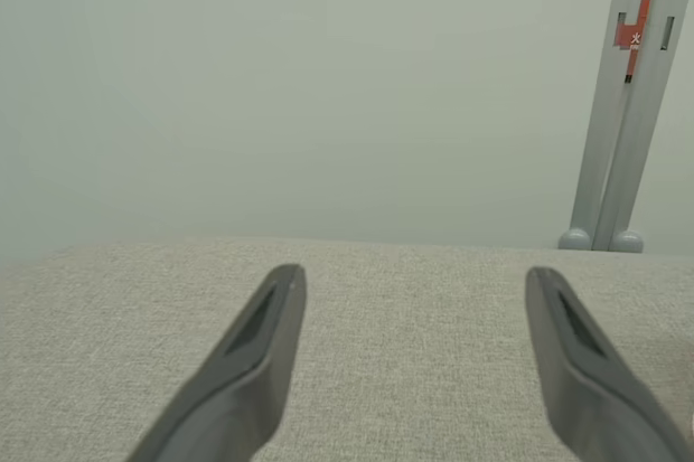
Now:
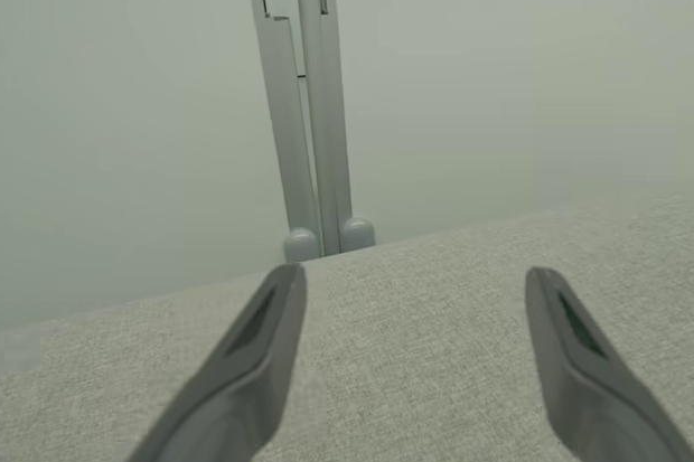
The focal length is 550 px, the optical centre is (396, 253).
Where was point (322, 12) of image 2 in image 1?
[662, 48]
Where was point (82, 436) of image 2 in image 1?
[502, 321]
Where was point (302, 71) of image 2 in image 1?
[627, 95]
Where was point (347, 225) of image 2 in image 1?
[620, 236]
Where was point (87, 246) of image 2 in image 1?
[411, 202]
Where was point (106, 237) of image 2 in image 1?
[426, 199]
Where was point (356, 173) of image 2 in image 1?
[643, 194]
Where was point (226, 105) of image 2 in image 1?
[554, 113]
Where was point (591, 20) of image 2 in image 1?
out of view
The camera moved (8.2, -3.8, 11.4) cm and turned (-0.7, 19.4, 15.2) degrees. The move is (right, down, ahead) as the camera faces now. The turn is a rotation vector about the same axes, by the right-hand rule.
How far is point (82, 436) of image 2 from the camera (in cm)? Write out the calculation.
Same point in image 1: (502, 321)
Lens distortion: small
With the camera's turn undone = (502, 321) rotated by (0.7, -19.4, -15.2) degrees = (329, 308)
Shift in x = 329 - 82 = 247 px
Pixels from centre = 329 - 396 = -67 px
Depth = (focal length * move right - pixels from centre * move ahead) / shift = (550 * 8.2 - (-67) * 11.4) / 247 = (4510 - (-763.8)) / 247 = 5273.8 / 247 = 21.4 cm
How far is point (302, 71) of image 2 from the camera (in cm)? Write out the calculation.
Same point in image 1: (627, 95)
Lens distortion: small
With the camera's turn undone = (627, 95) rotated by (0.7, -19.4, -15.2) degrees = (385, 70)
Shift in x = 385 - 302 = 83 px
Pixels from centre = 385 - 396 = -11 px
Depth = (focal length * move right - pixels from centre * move ahead) / shift = (550 * 8.2 - (-11) * 11.4) / 83 = (4510 - (-125.4)) / 83 = 4635.4 / 83 = 55.8 cm
